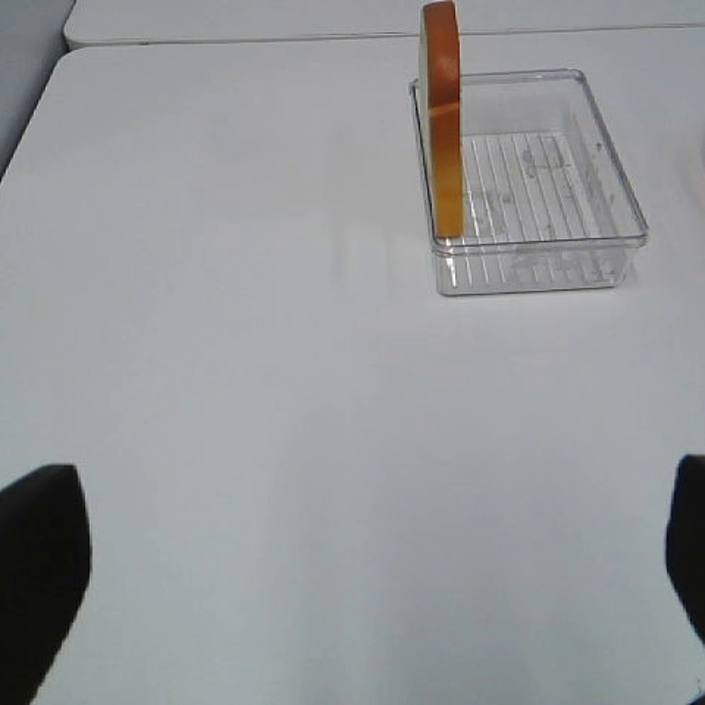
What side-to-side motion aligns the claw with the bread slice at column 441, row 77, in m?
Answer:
Right by 0.043 metres
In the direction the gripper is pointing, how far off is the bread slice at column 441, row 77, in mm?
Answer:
356 millimetres
